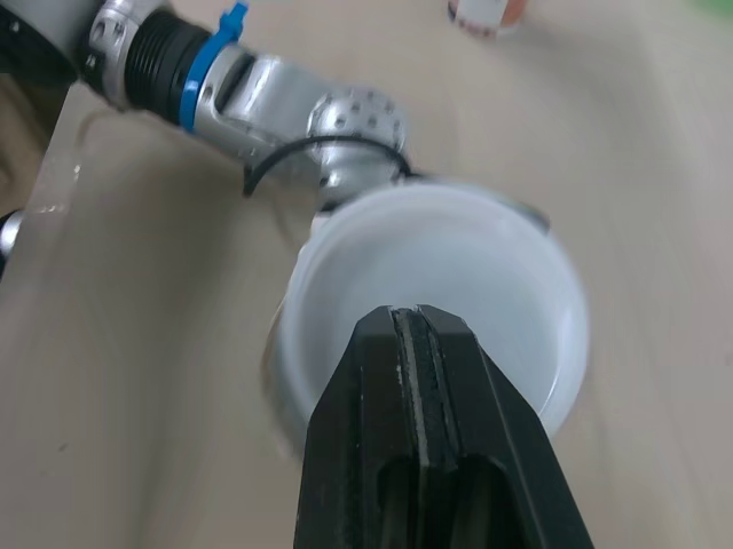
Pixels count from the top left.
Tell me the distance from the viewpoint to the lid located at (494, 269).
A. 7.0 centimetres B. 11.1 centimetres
B. 11.1 centimetres
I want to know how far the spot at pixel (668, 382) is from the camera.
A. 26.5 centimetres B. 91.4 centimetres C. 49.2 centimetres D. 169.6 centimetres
A. 26.5 centimetres
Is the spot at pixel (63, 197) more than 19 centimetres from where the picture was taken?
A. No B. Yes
B. Yes
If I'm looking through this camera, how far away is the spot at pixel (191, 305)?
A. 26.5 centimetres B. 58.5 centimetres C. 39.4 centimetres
A. 26.5 centimetres
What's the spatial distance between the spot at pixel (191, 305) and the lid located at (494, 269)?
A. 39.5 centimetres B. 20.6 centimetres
B. 20.6 centimetres
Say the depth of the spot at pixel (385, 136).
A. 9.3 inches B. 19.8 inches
A. 9.3 inches
